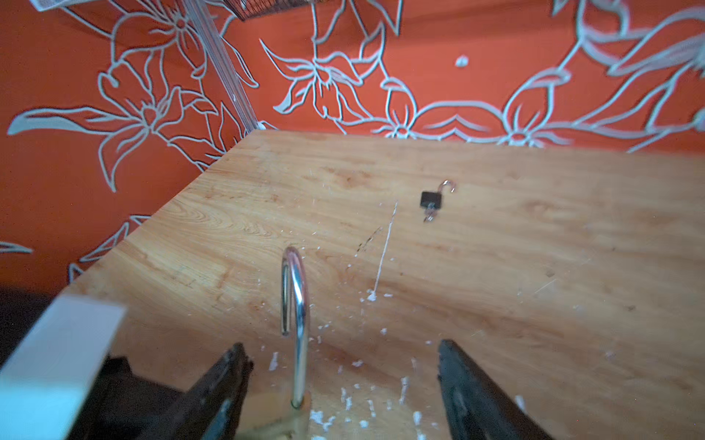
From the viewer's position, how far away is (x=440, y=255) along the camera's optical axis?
0.344 metres

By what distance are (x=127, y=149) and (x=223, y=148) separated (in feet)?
0.794

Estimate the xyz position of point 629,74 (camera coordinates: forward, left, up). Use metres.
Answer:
(0.359, -0.416, 0.187)

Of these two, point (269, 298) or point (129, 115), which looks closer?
point (269, 298)

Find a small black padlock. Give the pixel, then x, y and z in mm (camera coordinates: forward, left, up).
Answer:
(430, 199), at (407, -143, 20)

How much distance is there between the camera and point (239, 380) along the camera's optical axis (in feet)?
0.285

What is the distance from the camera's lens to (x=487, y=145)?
0.482 metres

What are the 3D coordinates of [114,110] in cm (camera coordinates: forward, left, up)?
(53.4, 49.6, 20.5)

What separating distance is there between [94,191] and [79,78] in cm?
20.9

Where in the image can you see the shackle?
[299, 323]

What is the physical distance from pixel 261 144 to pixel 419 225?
519 millimetres

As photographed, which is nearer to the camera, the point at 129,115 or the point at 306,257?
the point at 306,257

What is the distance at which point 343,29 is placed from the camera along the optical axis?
0.506 meters

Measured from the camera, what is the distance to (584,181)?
37.2cm

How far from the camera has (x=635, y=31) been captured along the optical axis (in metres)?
0.332

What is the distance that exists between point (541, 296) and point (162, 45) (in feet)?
2.817

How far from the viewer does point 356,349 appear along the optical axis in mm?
285

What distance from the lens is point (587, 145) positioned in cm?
43.3

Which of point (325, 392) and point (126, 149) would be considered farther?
point (126, 149)
